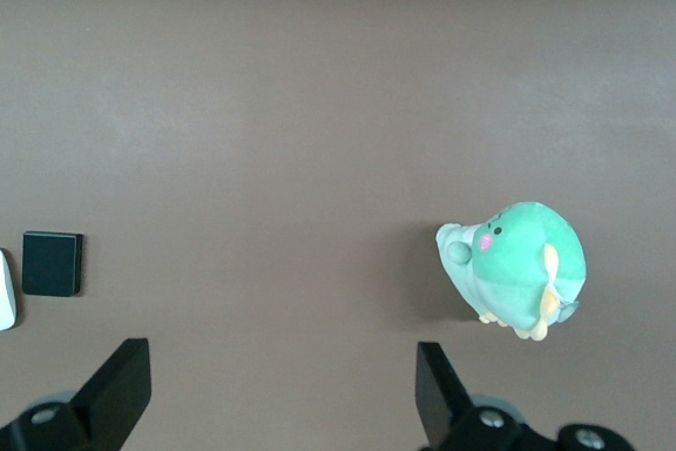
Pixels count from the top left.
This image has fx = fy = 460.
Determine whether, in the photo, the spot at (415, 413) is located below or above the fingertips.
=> The spot at (415, 413) appears below the fingertips in the photo.
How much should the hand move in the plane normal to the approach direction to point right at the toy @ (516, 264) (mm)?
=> You'd move 199 mm to the right and 42 mm down.
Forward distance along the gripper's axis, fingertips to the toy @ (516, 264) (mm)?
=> 253 mm.
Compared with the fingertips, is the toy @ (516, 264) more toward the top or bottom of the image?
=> The toy @ (516, 264) is closer to the top edge than the fingertips.
